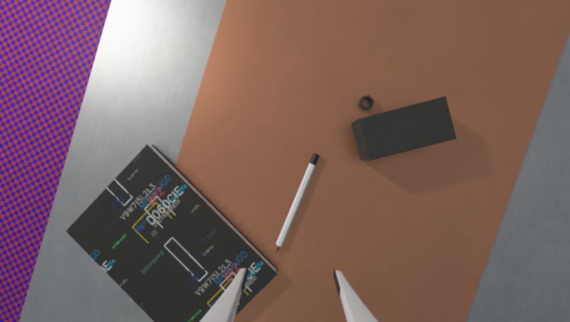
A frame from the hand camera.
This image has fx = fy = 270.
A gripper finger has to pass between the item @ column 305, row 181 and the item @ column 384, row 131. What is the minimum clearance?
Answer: 49 millimetres
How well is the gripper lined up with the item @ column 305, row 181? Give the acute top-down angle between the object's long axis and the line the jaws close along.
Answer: 69 degrees
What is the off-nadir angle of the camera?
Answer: 4 degrees
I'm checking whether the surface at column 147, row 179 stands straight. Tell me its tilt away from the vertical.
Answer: 90 degrees
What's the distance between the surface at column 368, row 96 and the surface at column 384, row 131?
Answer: 59 millimetres
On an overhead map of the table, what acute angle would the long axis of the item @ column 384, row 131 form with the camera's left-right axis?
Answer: 14 degrees
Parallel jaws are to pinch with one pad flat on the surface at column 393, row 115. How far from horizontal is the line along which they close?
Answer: 90 degrees
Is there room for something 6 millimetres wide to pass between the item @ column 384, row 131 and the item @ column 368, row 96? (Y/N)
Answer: Y
